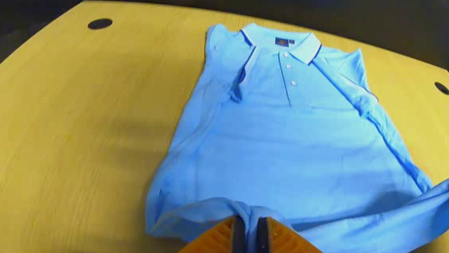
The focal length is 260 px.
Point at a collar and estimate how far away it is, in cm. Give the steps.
Location: (260, 36)
Opposite edges: (245, 26), (318, 52)
Apparent span = sqrt((318 - 245)^2 + (52 - 26)^2) = 77 px
Actual span ≈ 15.4 cm
Depth = focal length * actual span / apparent span = 260 * 15.4 / 77 = 52.0 cm
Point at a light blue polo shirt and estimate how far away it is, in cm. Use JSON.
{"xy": [288, 151], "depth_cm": 29.2}
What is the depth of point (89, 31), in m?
0.390
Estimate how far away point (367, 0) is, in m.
0.479
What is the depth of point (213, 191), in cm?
23.5
